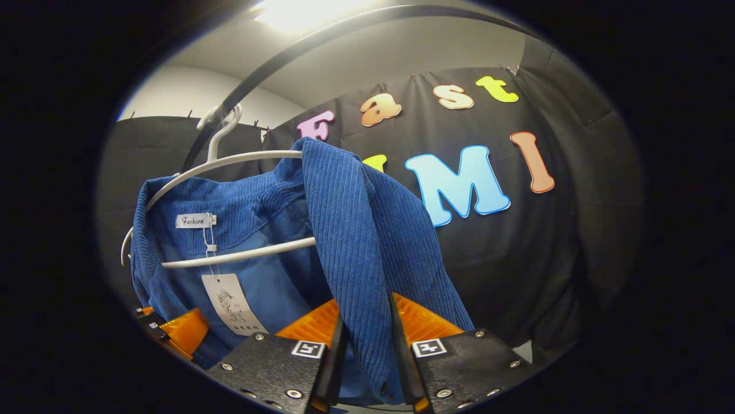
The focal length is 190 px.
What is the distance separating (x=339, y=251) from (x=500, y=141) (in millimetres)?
817

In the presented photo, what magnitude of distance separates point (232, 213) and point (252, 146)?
1334mm

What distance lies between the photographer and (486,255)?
0.563 meters

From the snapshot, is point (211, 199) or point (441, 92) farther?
point (441, 92)

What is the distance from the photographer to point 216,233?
5.04 inches

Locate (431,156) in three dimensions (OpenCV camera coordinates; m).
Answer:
(0.257, -0.256, 0.692)

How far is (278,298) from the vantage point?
13.7 centimetres

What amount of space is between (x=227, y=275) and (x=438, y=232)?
0.649 m

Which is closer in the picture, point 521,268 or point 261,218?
point 261,218

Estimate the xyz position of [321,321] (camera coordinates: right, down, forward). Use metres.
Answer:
(-0.028, 0.075, 0.089)

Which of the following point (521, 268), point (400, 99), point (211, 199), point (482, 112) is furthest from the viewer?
point (400, 99)

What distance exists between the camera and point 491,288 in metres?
0.542

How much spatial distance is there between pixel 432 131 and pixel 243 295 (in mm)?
855

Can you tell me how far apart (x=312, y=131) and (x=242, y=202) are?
102.4 centimetres

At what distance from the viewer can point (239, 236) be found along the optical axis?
13.7 cm

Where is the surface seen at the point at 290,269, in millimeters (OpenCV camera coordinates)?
(-77, 65, 162)

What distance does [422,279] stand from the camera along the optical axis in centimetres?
14.7

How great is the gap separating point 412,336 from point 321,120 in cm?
119.3

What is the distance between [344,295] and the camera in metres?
0.101

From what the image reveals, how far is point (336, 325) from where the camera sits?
0.285 feet

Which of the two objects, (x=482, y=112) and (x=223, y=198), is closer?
(x=223, y=198)

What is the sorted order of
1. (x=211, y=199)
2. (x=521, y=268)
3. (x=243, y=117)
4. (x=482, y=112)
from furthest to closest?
(x=243, y=117) > (x=482, y=112) > (x=521, y=268) > (x=211, y=199)

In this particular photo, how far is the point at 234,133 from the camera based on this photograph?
3.185ft
